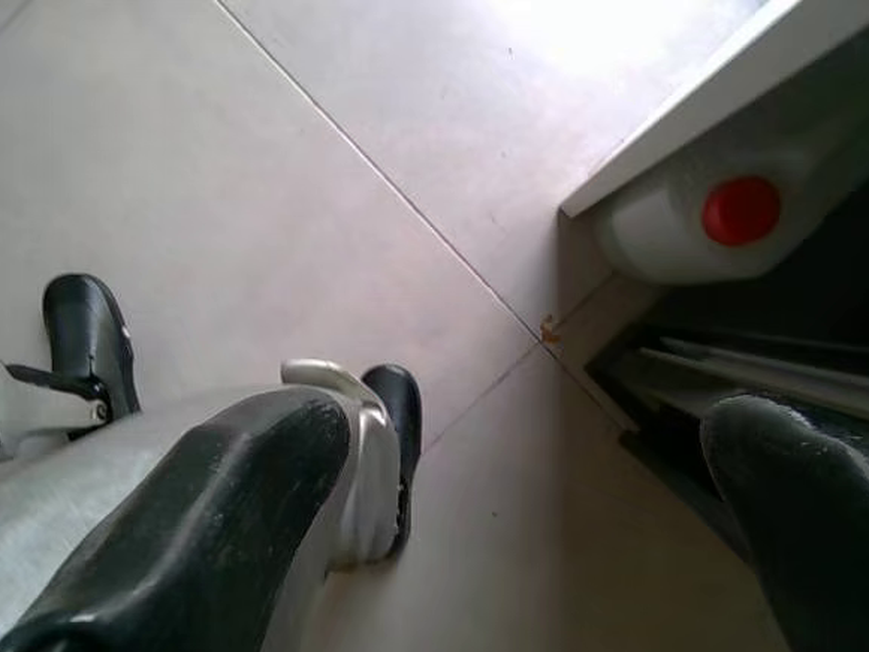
What does the red cap measure across? Round it.
5 cm
